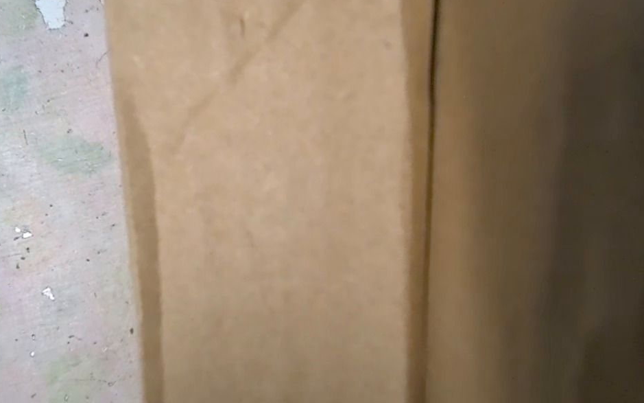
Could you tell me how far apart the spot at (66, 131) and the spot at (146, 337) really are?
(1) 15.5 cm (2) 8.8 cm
(1)

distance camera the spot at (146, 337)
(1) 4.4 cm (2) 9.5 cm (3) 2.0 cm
(2)

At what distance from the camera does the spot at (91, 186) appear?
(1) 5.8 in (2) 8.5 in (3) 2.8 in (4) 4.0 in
(2)

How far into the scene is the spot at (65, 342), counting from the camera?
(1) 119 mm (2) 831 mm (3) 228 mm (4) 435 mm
(3)

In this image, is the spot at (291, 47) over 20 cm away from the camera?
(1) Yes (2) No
(2)

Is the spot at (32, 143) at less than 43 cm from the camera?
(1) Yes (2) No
(1)

